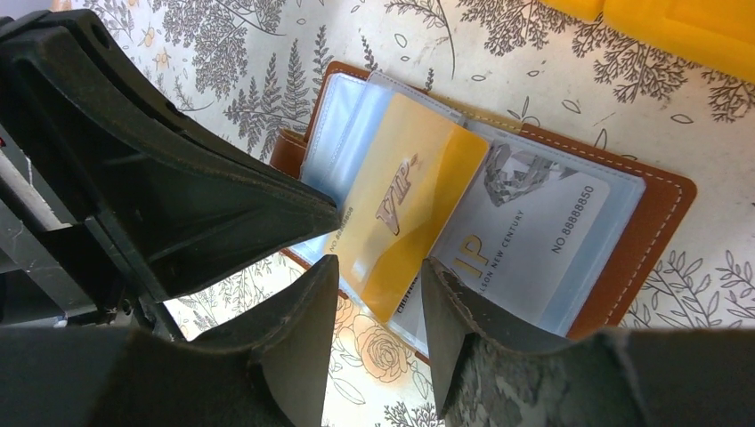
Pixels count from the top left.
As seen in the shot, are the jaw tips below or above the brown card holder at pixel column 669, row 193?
Below.
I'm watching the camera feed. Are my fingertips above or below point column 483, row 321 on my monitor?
Above.
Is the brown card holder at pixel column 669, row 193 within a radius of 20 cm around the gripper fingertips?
Yep.
